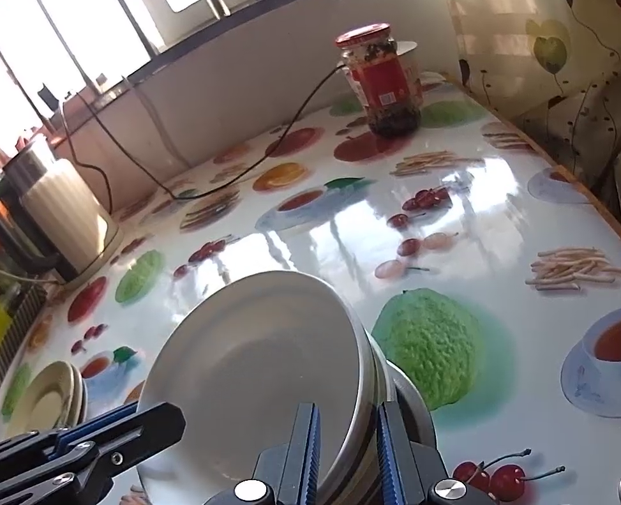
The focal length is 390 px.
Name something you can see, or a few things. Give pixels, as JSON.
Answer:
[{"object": "grey metal bowl", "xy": [410, 399]}]

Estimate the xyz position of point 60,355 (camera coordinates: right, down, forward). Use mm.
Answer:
(-330, 120, 426)

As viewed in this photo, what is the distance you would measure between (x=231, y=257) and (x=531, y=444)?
0.32 m

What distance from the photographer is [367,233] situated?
1.080 ft

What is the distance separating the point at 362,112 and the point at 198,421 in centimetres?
51.6

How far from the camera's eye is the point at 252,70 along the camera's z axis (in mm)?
620

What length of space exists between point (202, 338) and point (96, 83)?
68.5cm

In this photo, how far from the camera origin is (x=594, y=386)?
15.4 cm

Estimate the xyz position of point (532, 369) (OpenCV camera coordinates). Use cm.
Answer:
(11.9, 6.0, 17.9)

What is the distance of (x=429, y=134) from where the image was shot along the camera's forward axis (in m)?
0.43

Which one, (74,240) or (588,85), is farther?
(74,240)

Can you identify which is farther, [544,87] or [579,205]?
[544,87]

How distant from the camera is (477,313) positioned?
22.3cm

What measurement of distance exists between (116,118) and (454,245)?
2.167ft

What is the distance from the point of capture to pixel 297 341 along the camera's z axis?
0.16m

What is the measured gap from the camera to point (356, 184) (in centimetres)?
40.2

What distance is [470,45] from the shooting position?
0.48 meters

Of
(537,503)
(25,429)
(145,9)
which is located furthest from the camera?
(145,9)
